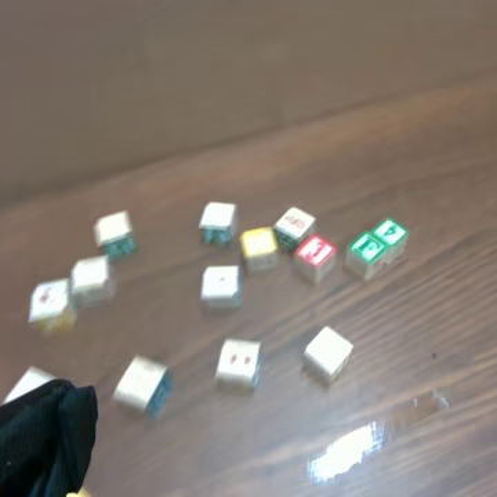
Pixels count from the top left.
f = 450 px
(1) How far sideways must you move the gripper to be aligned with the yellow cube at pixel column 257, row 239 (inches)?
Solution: My estimate is 1.7 in left.
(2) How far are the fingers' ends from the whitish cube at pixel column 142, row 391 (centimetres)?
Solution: The whitish cube at pixel column 142, row 391 is 29.8 cm away.
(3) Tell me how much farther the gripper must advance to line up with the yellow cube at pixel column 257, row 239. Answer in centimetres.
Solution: About 33.6 cm along the axis.
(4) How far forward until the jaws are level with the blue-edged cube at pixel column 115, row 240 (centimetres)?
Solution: 33.8 cm ahead.
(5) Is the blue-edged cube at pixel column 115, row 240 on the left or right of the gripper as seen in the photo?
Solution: Left!
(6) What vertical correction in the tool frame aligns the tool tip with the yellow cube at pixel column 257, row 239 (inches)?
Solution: Go 4.6 in down.
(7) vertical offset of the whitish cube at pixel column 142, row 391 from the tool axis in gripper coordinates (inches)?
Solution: Shift 7.3 in down.
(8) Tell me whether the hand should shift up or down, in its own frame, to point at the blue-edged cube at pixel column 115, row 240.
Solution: Go down.
